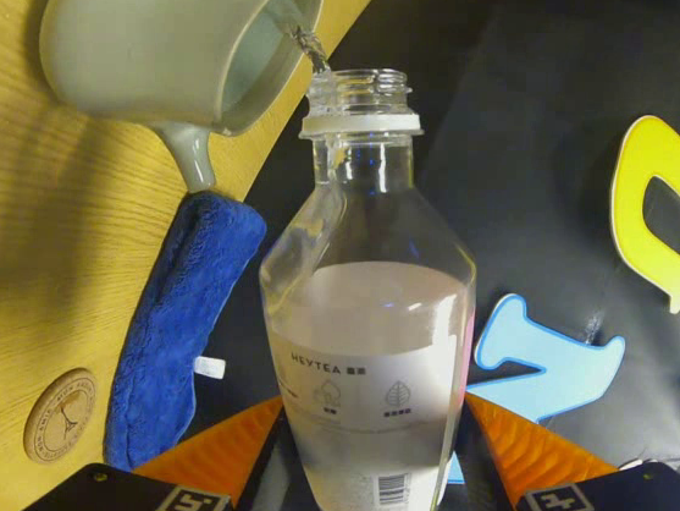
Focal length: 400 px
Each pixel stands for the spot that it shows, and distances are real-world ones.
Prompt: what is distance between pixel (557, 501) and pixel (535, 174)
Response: About 460 millimetres.

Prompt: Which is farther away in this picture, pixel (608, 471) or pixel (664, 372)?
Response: Pixel (664, 372).

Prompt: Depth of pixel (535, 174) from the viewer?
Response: About 434 millimetres.

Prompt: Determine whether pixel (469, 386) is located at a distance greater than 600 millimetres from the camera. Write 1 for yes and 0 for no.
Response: 0

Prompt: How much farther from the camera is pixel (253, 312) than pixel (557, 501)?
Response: About 380 millimetres.

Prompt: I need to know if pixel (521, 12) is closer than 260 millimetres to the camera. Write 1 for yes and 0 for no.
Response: 0

